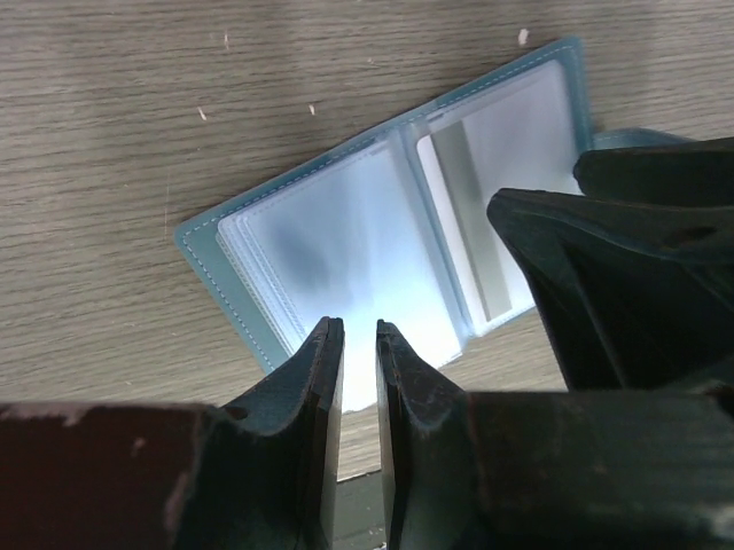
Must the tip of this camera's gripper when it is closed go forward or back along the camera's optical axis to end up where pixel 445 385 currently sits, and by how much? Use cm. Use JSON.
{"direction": "back", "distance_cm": 5.9}

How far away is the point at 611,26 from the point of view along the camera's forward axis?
0.17 metres

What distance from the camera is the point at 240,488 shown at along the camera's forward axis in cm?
4.1

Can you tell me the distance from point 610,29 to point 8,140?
0.20 metres

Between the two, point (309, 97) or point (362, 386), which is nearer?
point (309, 97)

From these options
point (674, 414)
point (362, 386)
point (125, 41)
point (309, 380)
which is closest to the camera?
point (674, 414)

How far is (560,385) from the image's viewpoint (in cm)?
24.0

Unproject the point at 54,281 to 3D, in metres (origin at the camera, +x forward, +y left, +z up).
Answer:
(0.145, 0.102, -0.001)

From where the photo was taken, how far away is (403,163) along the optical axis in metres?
0.15

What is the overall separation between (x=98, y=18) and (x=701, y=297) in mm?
166

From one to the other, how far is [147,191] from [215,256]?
0.03m

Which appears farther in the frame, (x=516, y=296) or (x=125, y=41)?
(x=516, y=296)

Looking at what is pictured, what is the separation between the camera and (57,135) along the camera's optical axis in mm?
130

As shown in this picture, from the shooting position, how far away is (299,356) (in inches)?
4.25

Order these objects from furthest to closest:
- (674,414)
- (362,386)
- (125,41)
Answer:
(362,386)
(125,41)
(674,414)

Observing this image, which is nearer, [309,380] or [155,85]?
[309,380]

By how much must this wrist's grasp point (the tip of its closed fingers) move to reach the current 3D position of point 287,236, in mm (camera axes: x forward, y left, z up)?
(0, 23, 32)

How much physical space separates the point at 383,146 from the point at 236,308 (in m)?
0.08

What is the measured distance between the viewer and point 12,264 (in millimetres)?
140

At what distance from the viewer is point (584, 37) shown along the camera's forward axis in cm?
16.6

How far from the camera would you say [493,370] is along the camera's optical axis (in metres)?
0.22

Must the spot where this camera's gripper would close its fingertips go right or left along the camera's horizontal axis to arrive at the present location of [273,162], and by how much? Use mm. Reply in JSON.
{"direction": "left", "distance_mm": 28}

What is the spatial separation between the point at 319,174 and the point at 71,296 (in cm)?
9.2

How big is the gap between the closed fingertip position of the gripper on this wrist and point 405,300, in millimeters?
30

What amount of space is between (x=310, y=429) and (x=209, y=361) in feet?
0.39

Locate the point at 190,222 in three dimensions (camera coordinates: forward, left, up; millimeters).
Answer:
(150, 59, 18)

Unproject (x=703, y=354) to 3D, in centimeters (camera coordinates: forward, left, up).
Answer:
(10.2, -7.6, -1.8)
